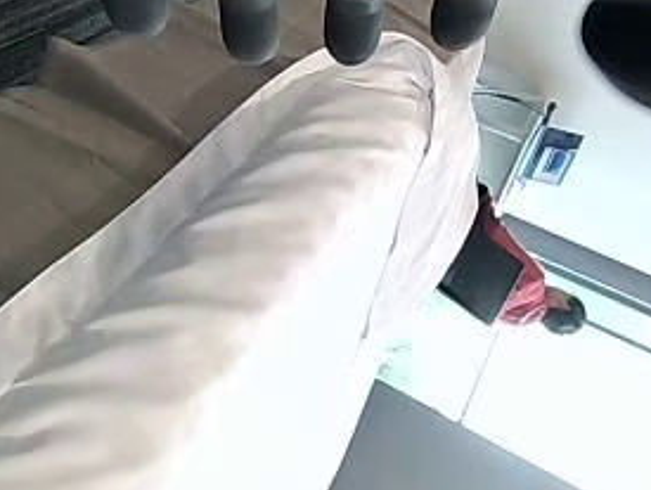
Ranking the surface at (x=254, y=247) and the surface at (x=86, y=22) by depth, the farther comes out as the surface at (x=86, y=22).
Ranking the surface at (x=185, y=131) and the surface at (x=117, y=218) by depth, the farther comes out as the surface at (x=185, y=131).
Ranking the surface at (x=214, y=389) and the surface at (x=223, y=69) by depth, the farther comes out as the surface at (x=223, y=69).
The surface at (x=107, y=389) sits 17.6 inches from the camera.
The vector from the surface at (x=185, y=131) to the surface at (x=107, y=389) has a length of 10.3 inches.
